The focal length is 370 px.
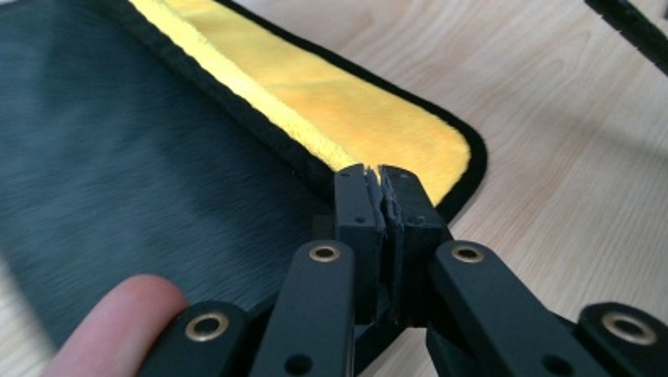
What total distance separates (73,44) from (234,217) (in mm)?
181

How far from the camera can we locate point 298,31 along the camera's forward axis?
263mm

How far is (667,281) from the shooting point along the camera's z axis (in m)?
0.16

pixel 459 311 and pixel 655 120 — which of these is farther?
pixel 655 120

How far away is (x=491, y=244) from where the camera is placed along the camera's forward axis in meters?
0.17

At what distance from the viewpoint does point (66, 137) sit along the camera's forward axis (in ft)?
0.65

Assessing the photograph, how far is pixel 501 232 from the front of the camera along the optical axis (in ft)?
0.57

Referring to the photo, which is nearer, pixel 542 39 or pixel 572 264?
pixel 572 264

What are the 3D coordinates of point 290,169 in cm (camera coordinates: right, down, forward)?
(-2.2, -1.0, 18.8)

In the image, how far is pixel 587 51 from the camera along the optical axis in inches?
10.37

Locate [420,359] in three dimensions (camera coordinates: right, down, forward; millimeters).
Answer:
(33, 66, 141)

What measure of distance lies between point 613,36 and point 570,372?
12.75 inches

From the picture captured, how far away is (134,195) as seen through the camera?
0.586 feet

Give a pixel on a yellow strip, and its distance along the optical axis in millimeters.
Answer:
[359,107], 219 millimeters

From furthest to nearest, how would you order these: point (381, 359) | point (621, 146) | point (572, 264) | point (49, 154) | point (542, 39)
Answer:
point (542, 39) > point (621, 146) > point (49, 154) > point (572, 264) > point (381, 359)

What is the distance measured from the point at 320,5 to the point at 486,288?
27.5 centimetres

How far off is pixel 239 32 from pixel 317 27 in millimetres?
56

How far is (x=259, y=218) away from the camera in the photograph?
17.4 centimetres
